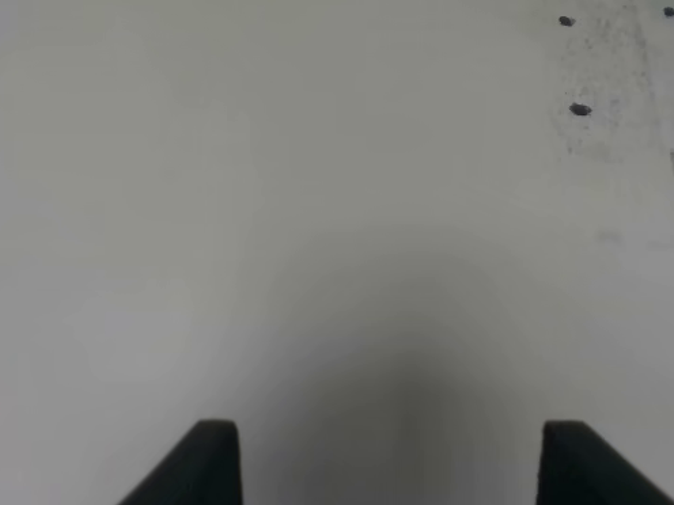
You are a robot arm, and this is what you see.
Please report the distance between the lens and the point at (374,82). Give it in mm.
420 mm from the camera.
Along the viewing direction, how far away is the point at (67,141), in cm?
I'd estimate 38.8 cm.
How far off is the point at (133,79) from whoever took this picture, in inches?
About 16.3 in.
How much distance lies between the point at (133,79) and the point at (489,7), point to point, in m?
Estimated: 0.197 m.
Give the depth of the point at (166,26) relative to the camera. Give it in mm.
It's 436 mm away.
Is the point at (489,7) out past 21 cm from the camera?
Yes.
